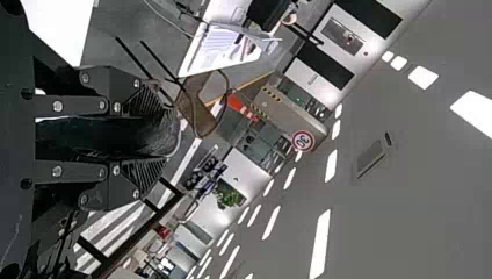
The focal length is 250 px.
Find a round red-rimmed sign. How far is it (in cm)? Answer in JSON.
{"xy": [303, 137], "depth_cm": 497.1}
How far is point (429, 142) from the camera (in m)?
2.946
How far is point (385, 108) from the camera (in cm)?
501.3
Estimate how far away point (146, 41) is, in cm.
190.9
